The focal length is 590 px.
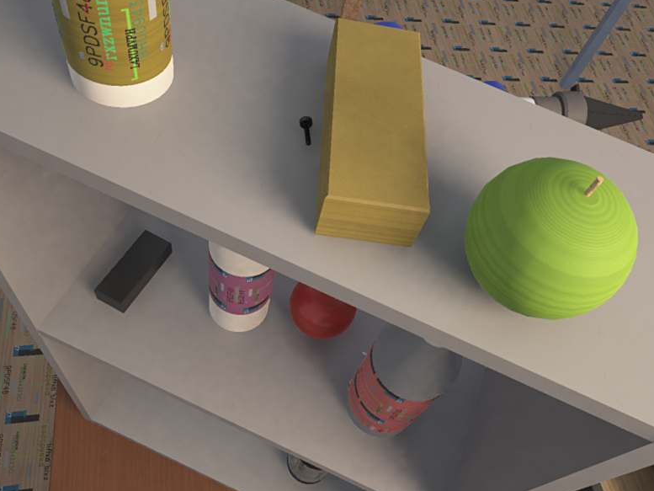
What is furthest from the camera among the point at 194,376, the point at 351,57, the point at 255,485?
the point at 255,485

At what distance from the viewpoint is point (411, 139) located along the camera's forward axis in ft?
0.953

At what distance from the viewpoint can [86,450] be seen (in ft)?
2.644

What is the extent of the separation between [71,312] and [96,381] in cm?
23.3

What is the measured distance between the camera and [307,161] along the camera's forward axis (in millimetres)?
315

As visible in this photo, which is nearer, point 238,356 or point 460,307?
point 460,307

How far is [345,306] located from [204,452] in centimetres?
39.3

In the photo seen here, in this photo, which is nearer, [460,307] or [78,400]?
[460,307]

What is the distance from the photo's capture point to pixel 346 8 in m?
2.663

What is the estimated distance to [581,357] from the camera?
280 millimetres

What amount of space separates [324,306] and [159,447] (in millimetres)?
409

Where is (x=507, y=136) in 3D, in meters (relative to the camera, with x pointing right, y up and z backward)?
(0.107, 0.065, -0.350)

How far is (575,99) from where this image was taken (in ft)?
3.289

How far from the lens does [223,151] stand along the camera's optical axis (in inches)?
12.15

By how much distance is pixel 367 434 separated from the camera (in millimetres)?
556

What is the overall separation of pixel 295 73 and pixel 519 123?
138 mm

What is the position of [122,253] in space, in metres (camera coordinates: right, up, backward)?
(-0.212, -0.008, -0.612)

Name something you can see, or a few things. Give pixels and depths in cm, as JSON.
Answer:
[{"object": "bolt", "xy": [306, 126], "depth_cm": 32.1}, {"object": "bottle", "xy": [398, 381], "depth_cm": 44.6}, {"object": "block", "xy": [373, 136], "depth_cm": 28.7}]
